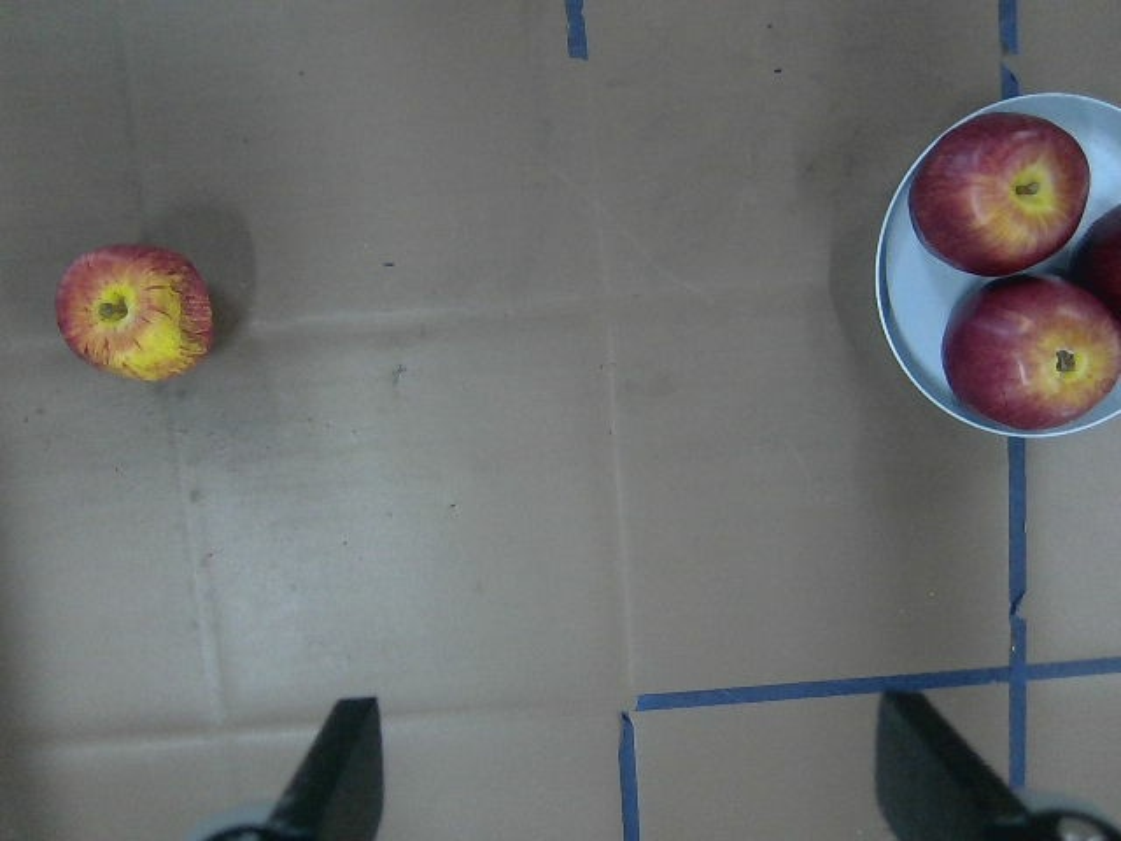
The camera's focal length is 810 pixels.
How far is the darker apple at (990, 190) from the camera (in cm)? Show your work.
True size ≈ 7.8 cm
Edge pixels: (918, 166), (1079, 220)
Size in pixels = sqrt((1079 - 918)^2 + (220 - 166)^2) = 170 px
Distance from the camera = focal length * true size / size in pixels = 810 * 7.8 / 170 = 37.2 cm
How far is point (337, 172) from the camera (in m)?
0.447
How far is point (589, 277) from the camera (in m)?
0.454
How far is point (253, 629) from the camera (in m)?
0.473
